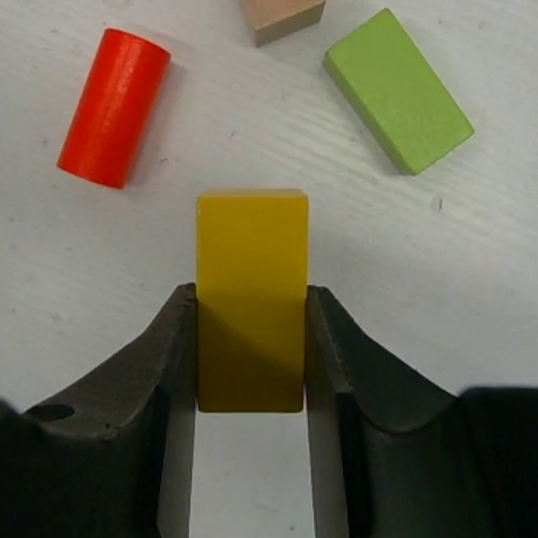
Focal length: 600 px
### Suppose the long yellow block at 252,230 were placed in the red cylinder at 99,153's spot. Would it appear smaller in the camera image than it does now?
yes

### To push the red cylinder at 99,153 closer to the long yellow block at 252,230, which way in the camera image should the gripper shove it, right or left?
right

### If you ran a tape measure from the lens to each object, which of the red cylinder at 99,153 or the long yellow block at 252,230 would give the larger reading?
the red cylinder

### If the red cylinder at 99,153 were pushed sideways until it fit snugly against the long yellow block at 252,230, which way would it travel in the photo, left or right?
right

